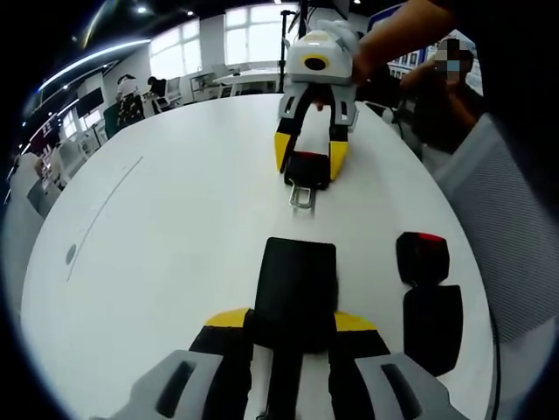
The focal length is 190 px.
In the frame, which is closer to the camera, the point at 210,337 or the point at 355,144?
the point at 210,337

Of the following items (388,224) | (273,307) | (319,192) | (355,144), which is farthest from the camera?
(355,144)

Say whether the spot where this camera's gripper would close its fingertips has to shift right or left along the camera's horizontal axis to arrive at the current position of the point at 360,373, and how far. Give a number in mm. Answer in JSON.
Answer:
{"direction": "right", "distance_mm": 24}

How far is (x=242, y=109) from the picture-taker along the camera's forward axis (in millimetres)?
431

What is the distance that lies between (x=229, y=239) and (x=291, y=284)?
0.294ft

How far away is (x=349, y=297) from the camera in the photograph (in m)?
0.135

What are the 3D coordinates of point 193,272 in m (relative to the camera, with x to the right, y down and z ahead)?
(-0.085, 0.045, 0.147)

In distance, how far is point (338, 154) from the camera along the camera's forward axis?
0.200m

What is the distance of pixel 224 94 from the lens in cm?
181.2

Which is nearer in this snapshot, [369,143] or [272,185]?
[272,185]

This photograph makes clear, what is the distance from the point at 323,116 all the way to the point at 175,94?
156.26 inches

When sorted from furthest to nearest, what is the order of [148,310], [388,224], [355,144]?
[355,144], [388,224], [148,310]

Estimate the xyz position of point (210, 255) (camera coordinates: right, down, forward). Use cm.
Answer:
(-7.1, 3.1, 15.9)

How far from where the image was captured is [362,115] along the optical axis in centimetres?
41.6

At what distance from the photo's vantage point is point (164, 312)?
121 millimetres

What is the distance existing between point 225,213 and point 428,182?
1.016ft

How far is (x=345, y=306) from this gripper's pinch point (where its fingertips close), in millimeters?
46

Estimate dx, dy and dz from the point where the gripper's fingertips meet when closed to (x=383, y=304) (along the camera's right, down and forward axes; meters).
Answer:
(0.076, 0.010, 0.014)

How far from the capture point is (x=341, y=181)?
0.737 ft

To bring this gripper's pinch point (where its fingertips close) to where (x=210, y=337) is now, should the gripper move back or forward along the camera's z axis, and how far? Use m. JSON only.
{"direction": "back", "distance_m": 0.045}

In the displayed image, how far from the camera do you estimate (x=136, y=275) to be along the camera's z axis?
139 millimetres

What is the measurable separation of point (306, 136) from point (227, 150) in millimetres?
141

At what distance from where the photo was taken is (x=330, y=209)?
7.65 inches

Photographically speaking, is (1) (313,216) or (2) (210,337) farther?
(1) (313,216)

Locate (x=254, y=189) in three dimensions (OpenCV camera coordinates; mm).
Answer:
(-39, -39, 215)

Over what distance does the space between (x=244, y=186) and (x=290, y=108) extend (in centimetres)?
11.7

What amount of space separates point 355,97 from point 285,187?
0.500 ft
